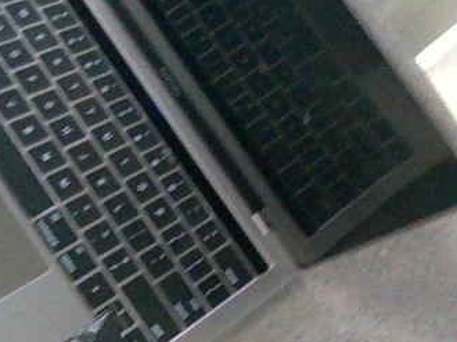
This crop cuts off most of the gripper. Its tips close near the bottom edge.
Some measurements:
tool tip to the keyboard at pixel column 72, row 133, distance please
27.4 cm.
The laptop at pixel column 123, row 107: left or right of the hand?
Left.
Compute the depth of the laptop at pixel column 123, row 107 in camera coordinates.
34.7 cm.
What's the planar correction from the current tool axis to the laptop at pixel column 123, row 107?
Left 11.5 cm; down 5.2 cm.
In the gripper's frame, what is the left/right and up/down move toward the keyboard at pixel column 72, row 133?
Left 14.0 cm; down 5.8 cm.
